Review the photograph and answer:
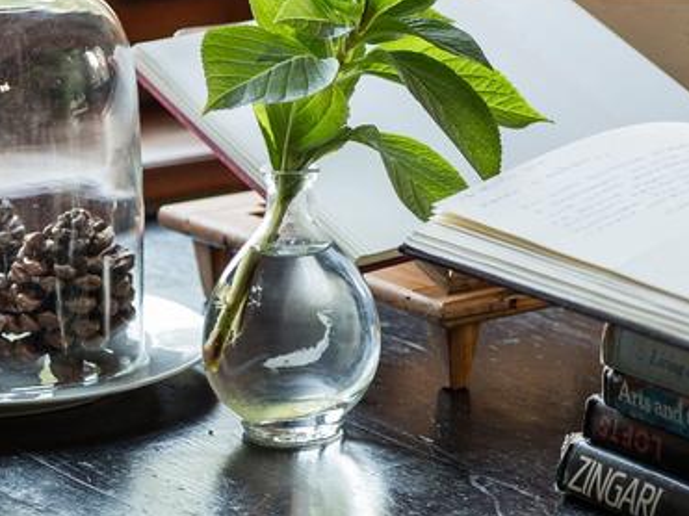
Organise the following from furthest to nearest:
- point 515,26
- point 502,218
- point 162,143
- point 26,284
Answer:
point 162,143 > point 515,26 > point 26,284 > point 502,218

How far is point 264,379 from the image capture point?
1025mm

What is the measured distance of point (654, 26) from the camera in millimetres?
1372

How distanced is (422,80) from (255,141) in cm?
19

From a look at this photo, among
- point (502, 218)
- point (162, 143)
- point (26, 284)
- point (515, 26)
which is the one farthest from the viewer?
point (162, 143)

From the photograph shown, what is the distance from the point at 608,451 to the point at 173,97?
14.5 inches

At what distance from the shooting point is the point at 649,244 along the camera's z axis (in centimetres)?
86

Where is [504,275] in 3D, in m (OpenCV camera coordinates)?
(0.07, 0.01, 0.90)

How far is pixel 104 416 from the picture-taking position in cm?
111

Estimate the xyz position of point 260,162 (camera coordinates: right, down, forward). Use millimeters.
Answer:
(-44, -51, 1152)

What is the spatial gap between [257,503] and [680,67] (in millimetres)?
497

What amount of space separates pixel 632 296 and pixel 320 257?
0.23 m

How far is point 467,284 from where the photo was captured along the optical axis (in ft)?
3.65

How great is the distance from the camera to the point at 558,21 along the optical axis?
1.35 meters

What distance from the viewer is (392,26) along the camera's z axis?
100 cm

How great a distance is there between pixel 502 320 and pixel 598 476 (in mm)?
334

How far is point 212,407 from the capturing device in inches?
44.2

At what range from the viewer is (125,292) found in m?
1.15

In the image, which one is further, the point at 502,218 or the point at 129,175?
the point at 129,175

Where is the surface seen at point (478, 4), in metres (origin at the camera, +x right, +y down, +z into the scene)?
(0.08, -0.16, 1.33)

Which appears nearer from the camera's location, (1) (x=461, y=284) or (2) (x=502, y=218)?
(2) (x=502, y=218)

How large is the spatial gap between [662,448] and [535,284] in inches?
3.9

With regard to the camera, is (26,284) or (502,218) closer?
(502,218)
